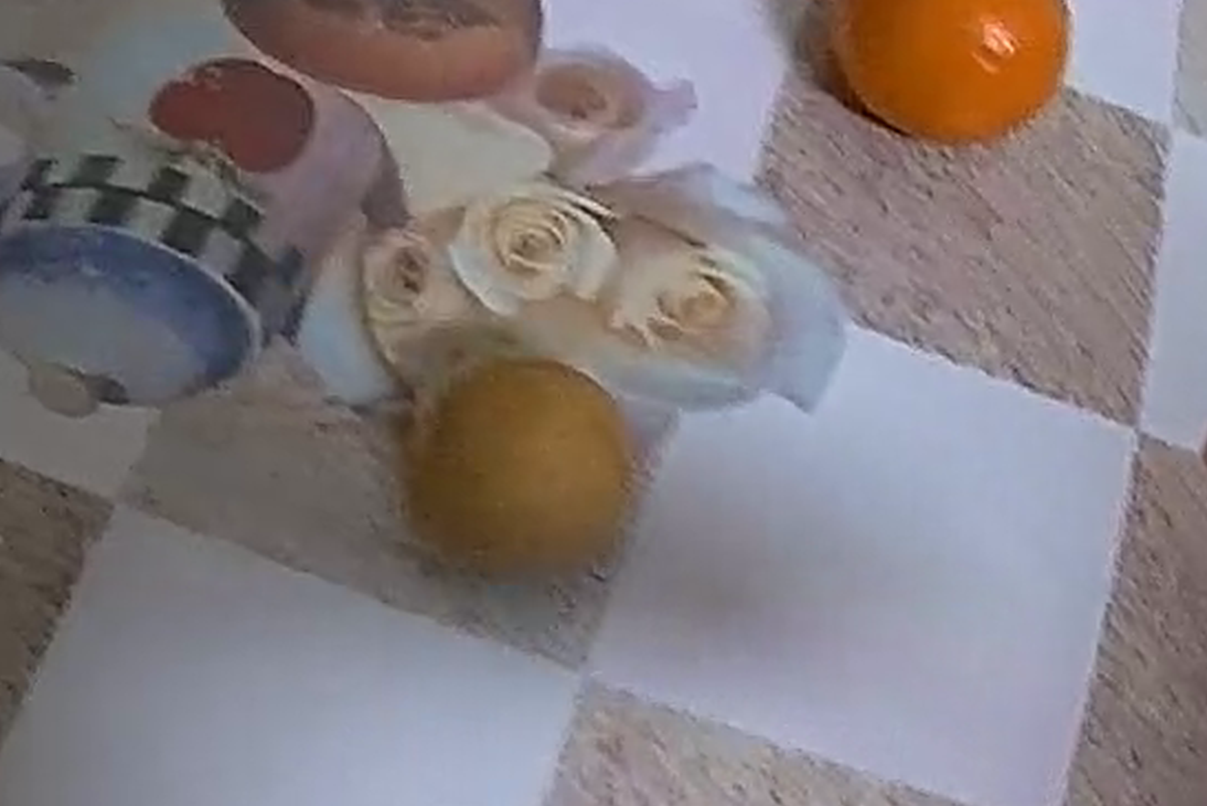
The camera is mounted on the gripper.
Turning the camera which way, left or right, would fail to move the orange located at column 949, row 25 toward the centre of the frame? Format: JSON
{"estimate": "left"}
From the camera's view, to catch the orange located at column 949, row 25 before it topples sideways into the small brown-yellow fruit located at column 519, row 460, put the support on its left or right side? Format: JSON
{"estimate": "left"}
